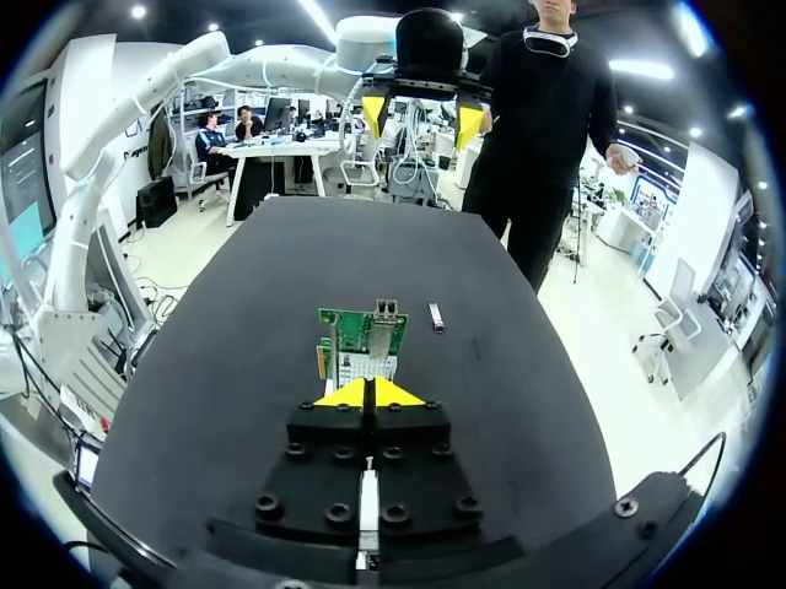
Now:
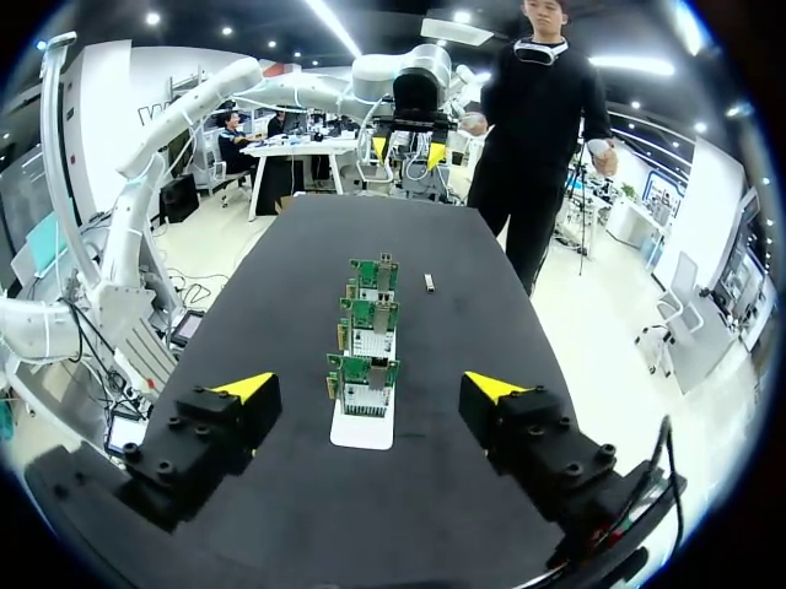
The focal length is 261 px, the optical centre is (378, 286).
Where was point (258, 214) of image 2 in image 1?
[236, 218]
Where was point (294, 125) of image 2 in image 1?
[276, 125]
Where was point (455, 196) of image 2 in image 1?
[443, 202]
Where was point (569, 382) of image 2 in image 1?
hidden
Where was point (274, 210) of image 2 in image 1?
[253, 215]
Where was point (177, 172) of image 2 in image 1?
[156, 174]
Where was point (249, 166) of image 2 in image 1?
[228, 168]
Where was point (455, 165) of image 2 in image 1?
[442, 169]
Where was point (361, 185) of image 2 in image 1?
[345, 189]
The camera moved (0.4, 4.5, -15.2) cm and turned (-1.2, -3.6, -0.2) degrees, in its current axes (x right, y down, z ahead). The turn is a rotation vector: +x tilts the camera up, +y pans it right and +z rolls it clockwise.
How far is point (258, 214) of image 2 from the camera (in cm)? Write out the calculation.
In image 1: (236, 218)
Lens distortion: too large to triangulate
Depth ≈ 254.4 cm
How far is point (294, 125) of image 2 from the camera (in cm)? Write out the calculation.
In image 1: (276, 125)
Lens distortion: too large to triangulate
Depth ≈ 236.3 cm
